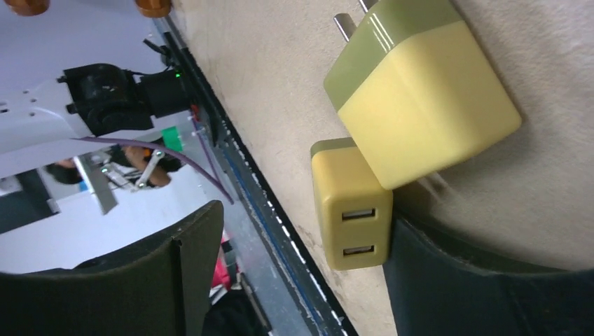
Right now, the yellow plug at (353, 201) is 5 centimeters from the gripper tips.
